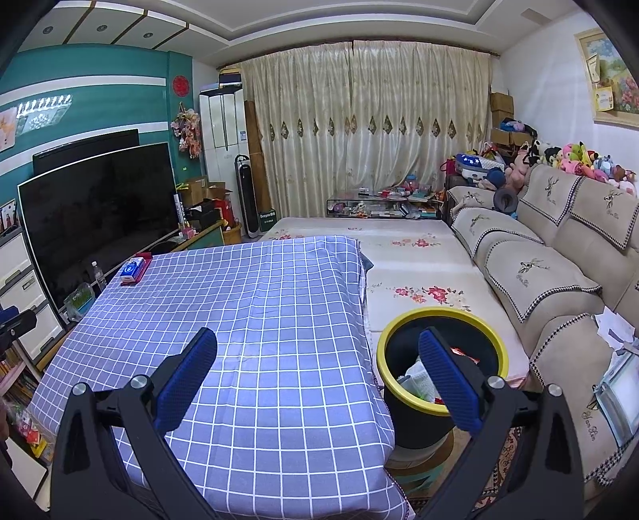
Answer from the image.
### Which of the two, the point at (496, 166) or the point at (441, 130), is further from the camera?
The point at (441, 130).

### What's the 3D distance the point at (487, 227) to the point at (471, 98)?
Approximately 1.84 m.

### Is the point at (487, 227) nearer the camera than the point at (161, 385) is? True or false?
False.

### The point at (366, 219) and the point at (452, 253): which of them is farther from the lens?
The point at (366, 219).

